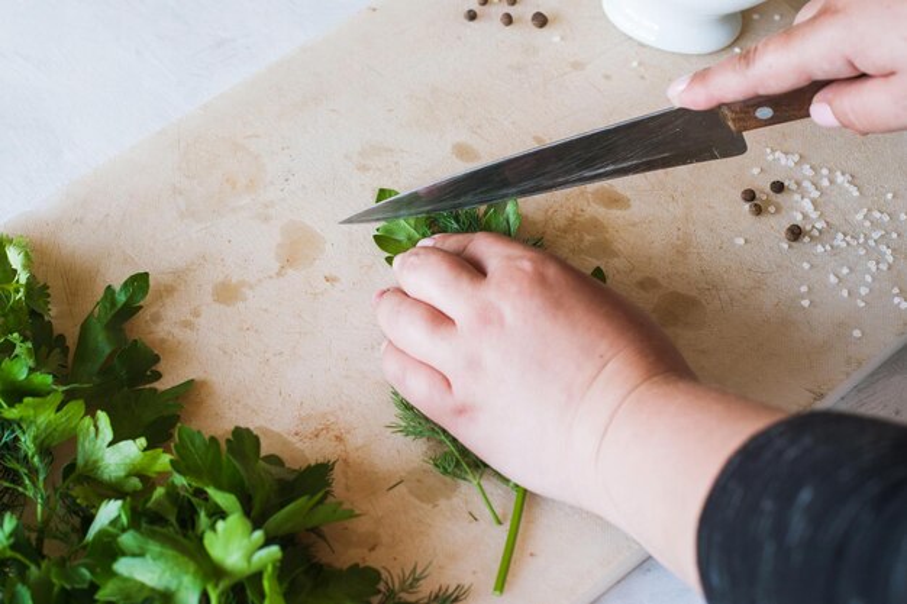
**Based on this photo, what's the distance between the knife @ (x=602, y=157) and the dill sprig @ (x=449, y=446)? Tell me briefly.**
Roughly 148 mm in a straight line.

**Compute the real length of the bunch of parsley @ (x=404, y=409). Tell me briefly.**
Roughly 177 mm.

